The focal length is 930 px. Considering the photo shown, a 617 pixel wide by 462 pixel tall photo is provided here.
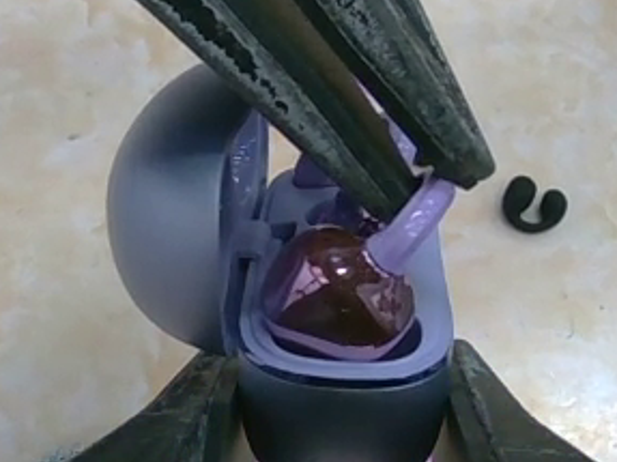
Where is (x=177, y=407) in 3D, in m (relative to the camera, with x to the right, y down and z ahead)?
(-0.015, 0.021, 0.108)

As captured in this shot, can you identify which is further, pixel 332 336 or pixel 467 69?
pixel 467 69

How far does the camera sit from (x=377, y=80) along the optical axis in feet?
0.335

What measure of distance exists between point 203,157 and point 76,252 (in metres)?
0.301

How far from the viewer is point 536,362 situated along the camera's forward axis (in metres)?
0.360

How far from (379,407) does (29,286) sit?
0.310 meters

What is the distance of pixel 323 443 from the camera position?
0.110 meters

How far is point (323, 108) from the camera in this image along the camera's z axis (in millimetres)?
103

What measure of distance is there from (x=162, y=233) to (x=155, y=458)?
0.029 meters

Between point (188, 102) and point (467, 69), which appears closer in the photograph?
point (188, 102)

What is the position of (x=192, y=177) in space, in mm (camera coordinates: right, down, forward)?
(-14, -6, 112)

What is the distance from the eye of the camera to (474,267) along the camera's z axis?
38.4cm

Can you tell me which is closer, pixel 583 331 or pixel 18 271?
pixel 583 331

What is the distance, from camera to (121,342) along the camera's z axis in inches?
14.81

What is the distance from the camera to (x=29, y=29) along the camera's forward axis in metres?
0.474

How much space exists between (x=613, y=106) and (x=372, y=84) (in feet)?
1.152

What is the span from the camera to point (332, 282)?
111 mm

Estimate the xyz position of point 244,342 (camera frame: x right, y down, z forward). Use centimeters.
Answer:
(-0.8, 1.3, 11.1)

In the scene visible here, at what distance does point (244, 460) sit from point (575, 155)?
33.9 centimetres

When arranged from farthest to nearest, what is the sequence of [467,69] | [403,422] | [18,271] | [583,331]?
[467,69], [18,271], [583,331], [403,422]

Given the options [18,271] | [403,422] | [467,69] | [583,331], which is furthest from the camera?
[467,69]

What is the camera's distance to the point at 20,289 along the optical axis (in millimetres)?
393

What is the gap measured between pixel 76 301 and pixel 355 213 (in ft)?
0.952
